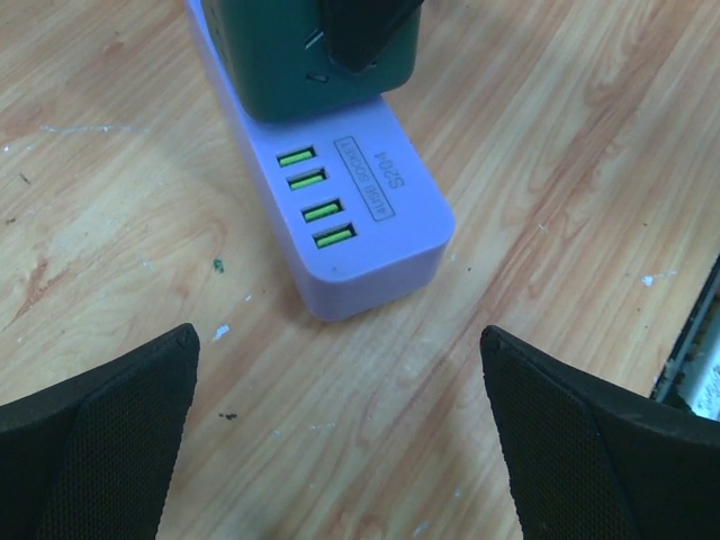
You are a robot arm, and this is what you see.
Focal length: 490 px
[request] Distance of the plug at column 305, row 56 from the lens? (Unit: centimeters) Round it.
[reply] I'd say 13 centimeters.
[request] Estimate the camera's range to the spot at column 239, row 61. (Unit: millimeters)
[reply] The depth is 131 millimeters.
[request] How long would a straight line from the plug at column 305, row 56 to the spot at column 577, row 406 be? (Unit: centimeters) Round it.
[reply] Somewhere around 11 centimeters.
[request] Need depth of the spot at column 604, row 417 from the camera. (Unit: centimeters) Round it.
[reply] 8 centimeters, roughly.
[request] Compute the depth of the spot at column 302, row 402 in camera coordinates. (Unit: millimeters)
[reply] That's 166 millimeters.
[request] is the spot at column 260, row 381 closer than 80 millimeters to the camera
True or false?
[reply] false
